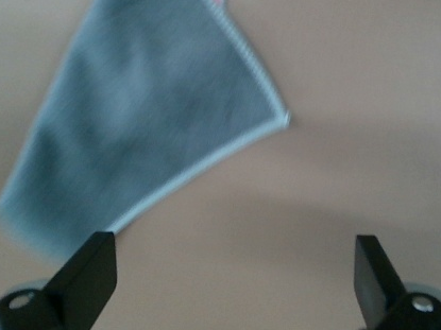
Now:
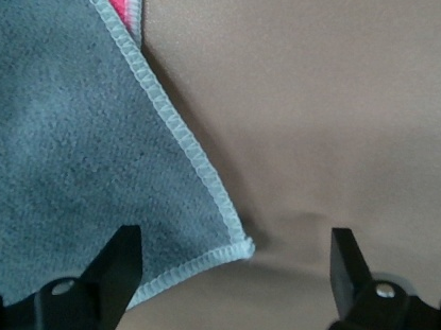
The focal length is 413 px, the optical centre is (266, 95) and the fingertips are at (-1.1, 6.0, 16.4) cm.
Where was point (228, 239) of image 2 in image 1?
[274, 116]
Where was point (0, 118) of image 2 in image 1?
[155, 54]
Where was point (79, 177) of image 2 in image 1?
[198, 85]
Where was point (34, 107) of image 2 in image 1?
[174, 48]
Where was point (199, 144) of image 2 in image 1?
[260, 67]
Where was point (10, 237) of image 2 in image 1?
[161, 116]
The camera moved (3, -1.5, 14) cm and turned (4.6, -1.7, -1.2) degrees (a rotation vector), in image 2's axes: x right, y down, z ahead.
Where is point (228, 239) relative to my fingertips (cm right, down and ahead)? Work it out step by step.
Same point in image 1: (274, 116)
Lens distortion: small
Without the rotation = (274, 116) rotated by (-4.6, 1.7, 1.2) degrees = (286, 150)
Parallax in y = 150 − 239 = -89 px
Pixels from centre = 150 − 95 = 55 px
Depth = (focal length × move down − pixels from centre × move ahead) / parallax = (413 × (-1.5) − 55 × 14) / (-89) = (-619.5 − 770) / (-89) = -1389.5 / (-89) = 15.6 cm
Right of the camera = (x − centre x) × depth / focal length = (228 − 266) × 15.6 / 413 = -1.4 cm
Down from the camera = (y − centre y) × depth / focal length = (239 − 95) × 15.6 / 413 = 5.4 cm
From the fingertips = (right, down, depth) − fingertips = (-1.4, 5.4, 15.6) − (-1.1, 6.0, 16.4) = (-0.3, -0.6, -0.8) cm
Would the fingertips close on that exact spot? yes
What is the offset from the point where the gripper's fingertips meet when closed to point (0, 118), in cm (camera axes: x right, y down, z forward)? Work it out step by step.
Same point in image 1: (155, 54)
Lens distortion: small
Without the rotation = (155, 54) rotated by (-4.6, 1.7, 1.2) degrees = (169, 85)
Parallax in x = 169 − 0 = 169 px
Pixels from centre = 169 − 266 = -97 px
Depth = (focal length × move right − pixels from centre × move ahead) / parallax = (413 × 3 − (-97) × 14) / 169 = (1239 − (-1358)) / 169 = 2597 / 169 = 15.4 cm
Right of the camera = (x − centre x) × depth / focal length = (0 − 266) × 15.4 / 413 = -9.9 cm
Down from the camera = (y − centre y) × depth / focal length = (118 − 95) × 15.4 / 413 = 0.9 cm
From the fingertips = (right, down, depth) − fingertips = (-9.9, 0.9, 15.4) − (-1.1, 6.0, 16.4) = (-8.8, -5.1, -1.0) cm
Would the fingertips close on that exact spot? no
